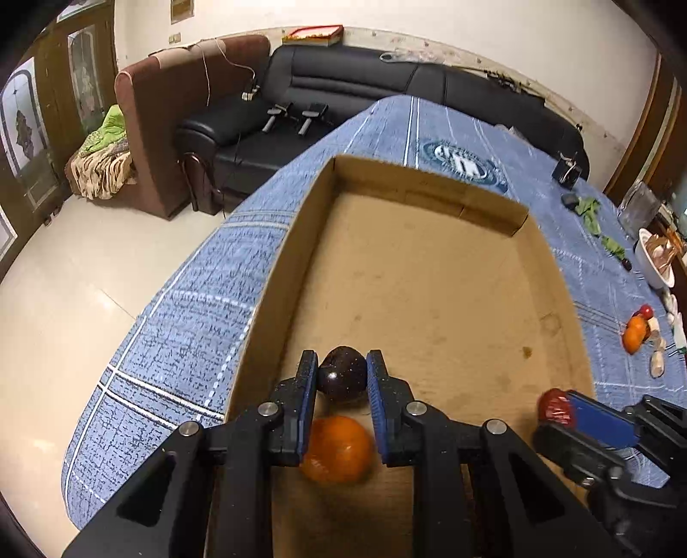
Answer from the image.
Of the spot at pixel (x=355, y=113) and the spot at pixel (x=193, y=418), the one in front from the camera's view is the spot at pixel (x=193, y=418).
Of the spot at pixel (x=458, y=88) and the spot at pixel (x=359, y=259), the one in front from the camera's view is the spot at pixel (x=359, y=259).
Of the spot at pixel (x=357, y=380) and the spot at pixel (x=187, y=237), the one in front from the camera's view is the spot at pixel (x=357, y=380).
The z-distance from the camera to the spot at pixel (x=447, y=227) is 22.4cm.
